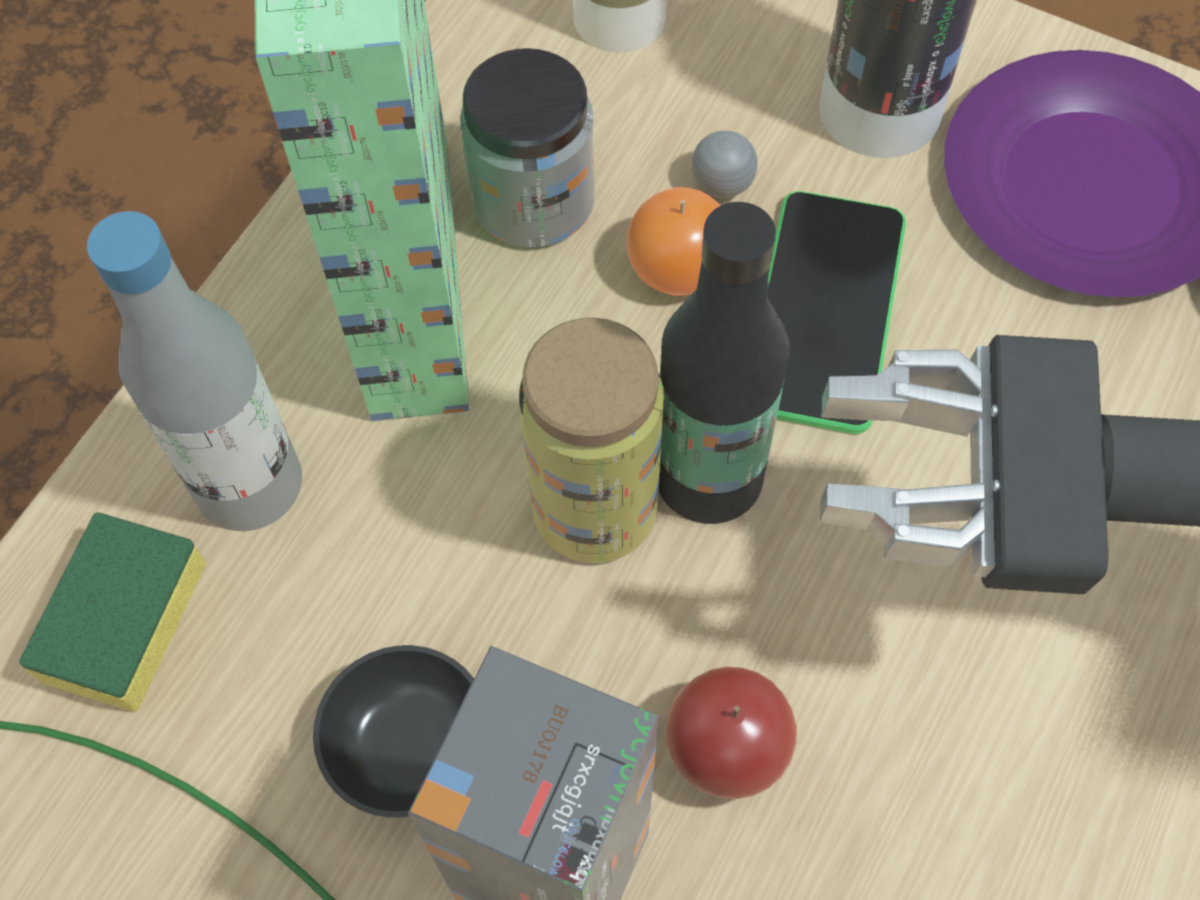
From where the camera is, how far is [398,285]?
2.367ft

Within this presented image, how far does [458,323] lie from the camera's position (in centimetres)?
81.8

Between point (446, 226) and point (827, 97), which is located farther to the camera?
point (827, 97)

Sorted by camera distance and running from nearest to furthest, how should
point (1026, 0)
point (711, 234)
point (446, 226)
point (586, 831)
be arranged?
point (586, 831), point (711, 234), point (446, 226), point (1026, 0)

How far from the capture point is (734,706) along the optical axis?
27.71 inches

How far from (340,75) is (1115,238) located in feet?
1.66

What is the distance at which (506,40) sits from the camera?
3.162ft

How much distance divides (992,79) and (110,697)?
2.059ft

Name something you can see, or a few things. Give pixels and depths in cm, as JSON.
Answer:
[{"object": "bottle", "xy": [722, 373], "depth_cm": 67.4}, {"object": "jar", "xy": [592, 438], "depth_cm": 67.0}]

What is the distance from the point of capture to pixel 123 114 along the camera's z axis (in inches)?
73.09

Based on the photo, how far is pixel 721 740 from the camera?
0.70 meters

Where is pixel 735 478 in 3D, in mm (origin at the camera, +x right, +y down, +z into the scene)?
(69, 15, 762)

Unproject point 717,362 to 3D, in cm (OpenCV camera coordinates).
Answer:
(5.3, -3.9, 67.1)

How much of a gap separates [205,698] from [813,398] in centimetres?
36.4

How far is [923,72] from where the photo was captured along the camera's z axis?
2.790 ft

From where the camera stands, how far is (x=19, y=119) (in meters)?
1.85

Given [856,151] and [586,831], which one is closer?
[586,831]

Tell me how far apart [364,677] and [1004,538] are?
12.89 inches
